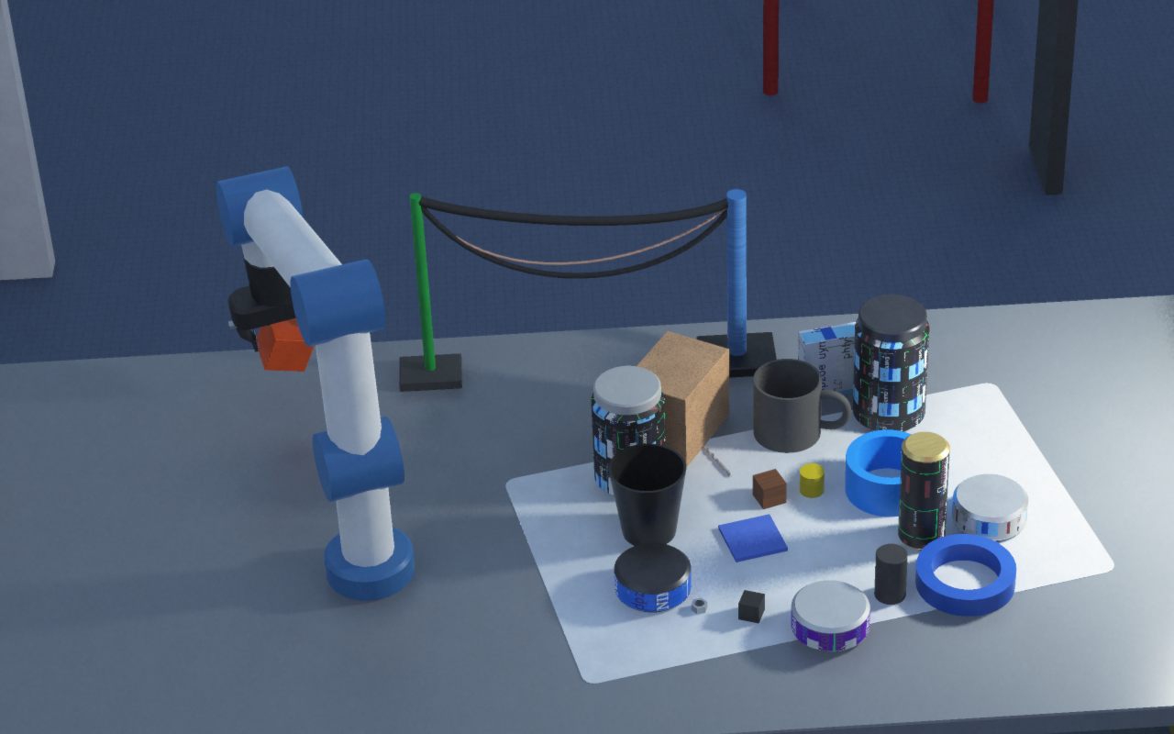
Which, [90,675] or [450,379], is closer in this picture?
[90,675]

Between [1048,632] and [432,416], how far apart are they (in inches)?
31.49

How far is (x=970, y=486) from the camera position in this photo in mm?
3128

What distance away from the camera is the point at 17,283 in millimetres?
4642

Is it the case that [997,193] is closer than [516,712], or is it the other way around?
[516,712]

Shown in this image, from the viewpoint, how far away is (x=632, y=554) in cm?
305.5

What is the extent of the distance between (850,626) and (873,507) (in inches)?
8.99

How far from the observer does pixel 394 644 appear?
9.856 feet

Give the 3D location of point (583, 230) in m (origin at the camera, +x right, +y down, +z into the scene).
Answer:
(-0.005, -0.232, 4.707)

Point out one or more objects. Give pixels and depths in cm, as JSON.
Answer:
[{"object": "nut", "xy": [699, 608], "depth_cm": 302.0}]

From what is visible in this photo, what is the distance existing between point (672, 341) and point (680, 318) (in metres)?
1.235

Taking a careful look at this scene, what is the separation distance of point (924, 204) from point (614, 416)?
1.742 metres

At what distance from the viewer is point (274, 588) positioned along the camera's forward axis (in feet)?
10.121

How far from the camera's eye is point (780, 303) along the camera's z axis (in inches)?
177.86

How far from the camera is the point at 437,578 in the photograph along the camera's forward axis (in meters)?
3.089

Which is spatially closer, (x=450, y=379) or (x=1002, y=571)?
(x=1002, y=571)

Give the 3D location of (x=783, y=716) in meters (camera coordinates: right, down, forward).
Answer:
(0.206, 0.366, 2.895)

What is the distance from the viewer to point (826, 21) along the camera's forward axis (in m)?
5.242
